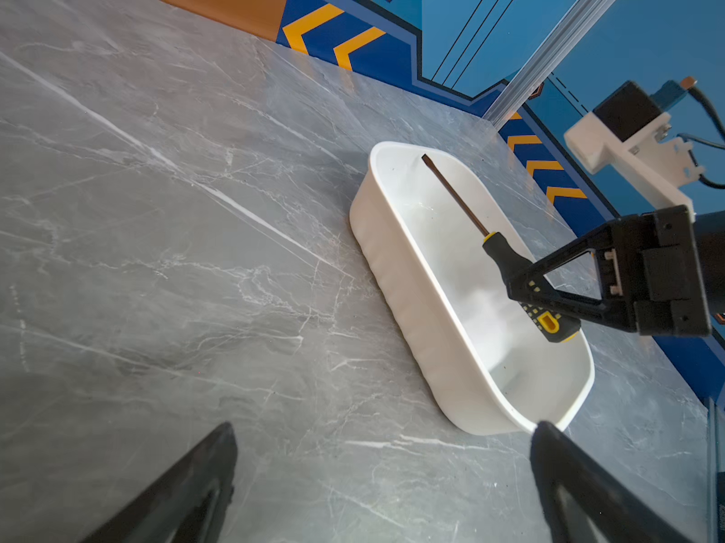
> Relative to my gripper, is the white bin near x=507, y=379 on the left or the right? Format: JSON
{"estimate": "right"}
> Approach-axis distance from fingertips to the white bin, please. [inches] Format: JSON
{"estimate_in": 6.0}
